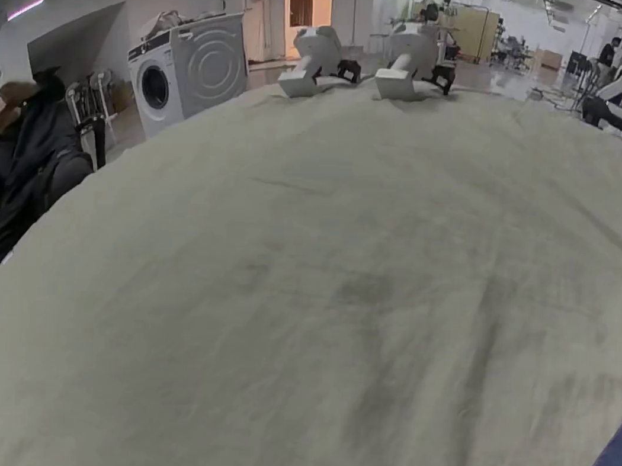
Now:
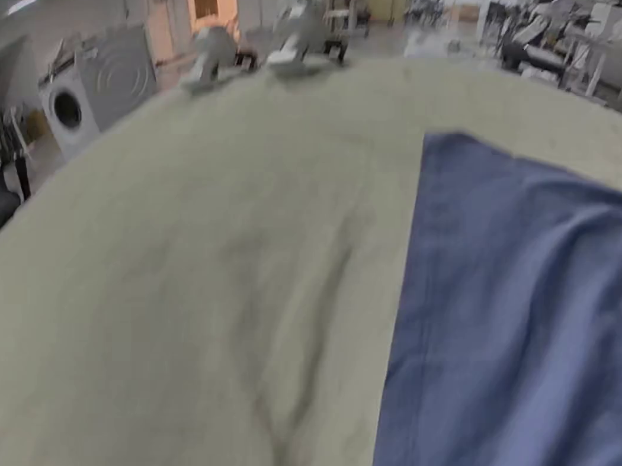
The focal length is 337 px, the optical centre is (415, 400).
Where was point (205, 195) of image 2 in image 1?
[315, 210]
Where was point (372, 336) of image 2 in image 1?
[523, 440]
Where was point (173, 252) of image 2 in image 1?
[275, 272]
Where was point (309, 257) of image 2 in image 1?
[449, 322]
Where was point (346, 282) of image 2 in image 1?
[493, 365]
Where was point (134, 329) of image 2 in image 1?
[216, 361]
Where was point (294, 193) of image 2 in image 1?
[425, 235]
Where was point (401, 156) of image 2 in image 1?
[533, 216]
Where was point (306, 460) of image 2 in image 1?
out of view
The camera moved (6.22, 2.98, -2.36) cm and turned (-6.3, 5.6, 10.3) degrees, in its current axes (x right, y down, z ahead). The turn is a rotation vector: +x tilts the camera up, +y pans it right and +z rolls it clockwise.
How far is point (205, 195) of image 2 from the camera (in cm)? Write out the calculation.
Match in image 1: (315, 210)
Lens distortion: too large to triangulate
Depth by eye: about 22.9 cm
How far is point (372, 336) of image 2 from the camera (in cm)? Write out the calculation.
Match in image 1: (523, 440)
Lens distortion: small
Without the rotation = (523, 440) rotated by (6.3, -5.6, -10.3) degrees = (489, 386)
Shift in x = 489 - 372 = 117 px
Pixels from centre = 489 - 415 = 74 px
Depth = (focal length * move right - pixels from centre * move ahead) / shift = (337 * 6.22 - 74 * (-2.36)) / 117 = (2096.14 - (-174.64)) / 117 = 2270.78 / 117 = 19.4 cm
